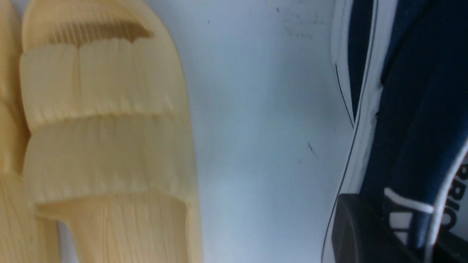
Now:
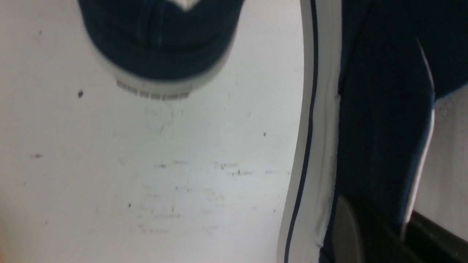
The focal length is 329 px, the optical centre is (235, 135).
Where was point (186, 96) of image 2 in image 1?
out of view
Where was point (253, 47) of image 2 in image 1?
out of view
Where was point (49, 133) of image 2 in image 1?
out of view
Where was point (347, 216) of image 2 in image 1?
on the gripper
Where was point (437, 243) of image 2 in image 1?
on the gripper
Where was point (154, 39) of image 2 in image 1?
out of view
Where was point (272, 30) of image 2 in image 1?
out of view
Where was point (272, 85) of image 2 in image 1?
out of view
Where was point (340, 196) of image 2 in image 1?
on the gripper
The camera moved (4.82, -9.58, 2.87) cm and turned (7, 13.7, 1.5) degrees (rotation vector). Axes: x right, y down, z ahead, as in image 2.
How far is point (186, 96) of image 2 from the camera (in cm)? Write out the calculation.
In image 1: out of view, so can't triangulate
Depth ≈ 24.4 cm
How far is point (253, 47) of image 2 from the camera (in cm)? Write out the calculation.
In image 1: out of view, so can't triangulate
Depth ≈ 25.9 cm
